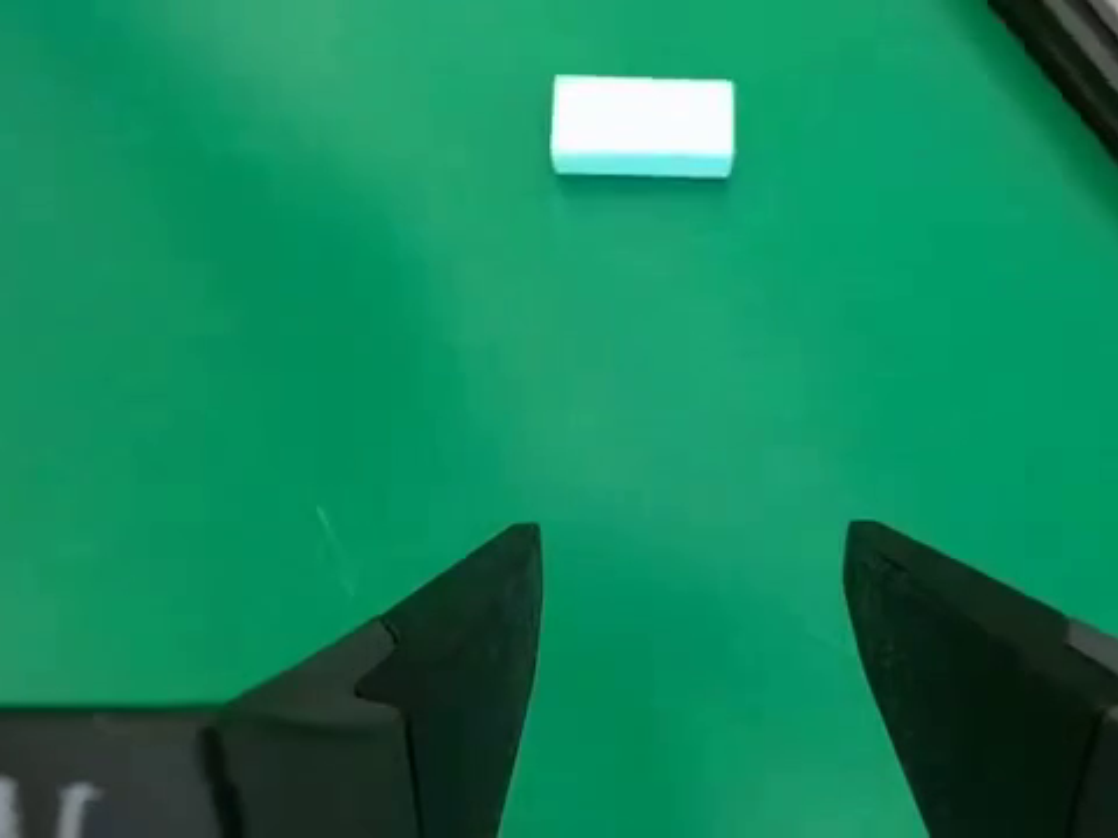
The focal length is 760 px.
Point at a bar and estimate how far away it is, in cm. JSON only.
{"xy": [644, 124], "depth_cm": 24.6}
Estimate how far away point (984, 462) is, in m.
0.246
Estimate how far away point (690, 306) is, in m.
0.255
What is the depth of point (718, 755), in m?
0.228
